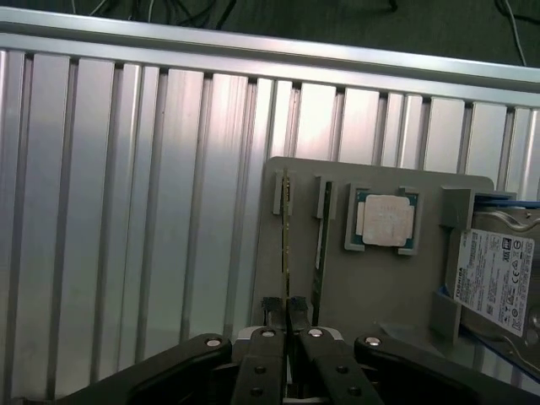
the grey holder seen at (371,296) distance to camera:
0.298 metres
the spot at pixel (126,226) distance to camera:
0.300 metres
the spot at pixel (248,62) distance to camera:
0.298 metres
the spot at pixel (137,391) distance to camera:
0.078 metres
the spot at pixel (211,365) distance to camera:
0.095 metres
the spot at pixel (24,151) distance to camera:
0.299 metres
